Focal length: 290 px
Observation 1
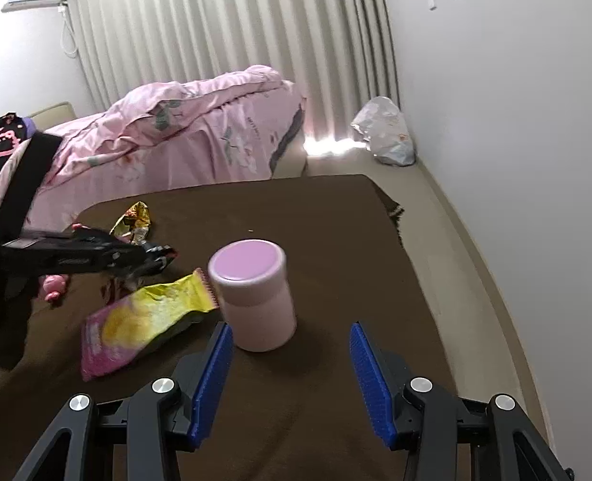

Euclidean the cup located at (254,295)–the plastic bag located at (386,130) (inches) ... 69
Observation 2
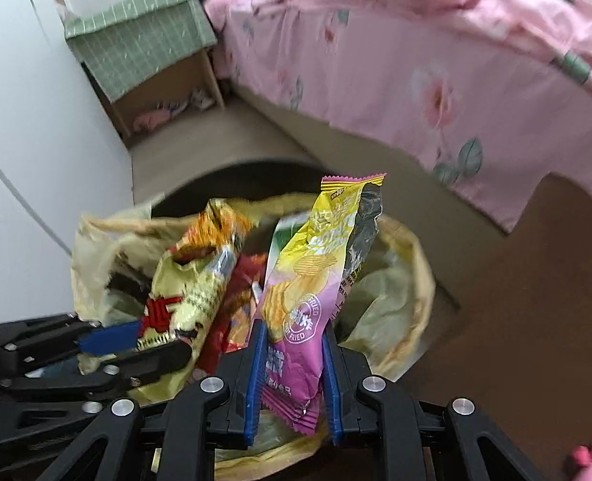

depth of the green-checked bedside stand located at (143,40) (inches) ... 38
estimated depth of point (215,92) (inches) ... 56
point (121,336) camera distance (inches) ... 6
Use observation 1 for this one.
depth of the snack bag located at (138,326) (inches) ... 8
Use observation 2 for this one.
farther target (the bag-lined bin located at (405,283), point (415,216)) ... point (415,216)
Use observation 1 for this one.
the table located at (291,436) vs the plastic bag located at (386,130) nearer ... table
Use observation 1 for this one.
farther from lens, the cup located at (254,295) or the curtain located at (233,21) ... curtain
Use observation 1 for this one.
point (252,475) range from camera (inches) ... 5
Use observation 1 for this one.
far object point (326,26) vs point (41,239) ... point (326,26)
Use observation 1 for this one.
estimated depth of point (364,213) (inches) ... 14
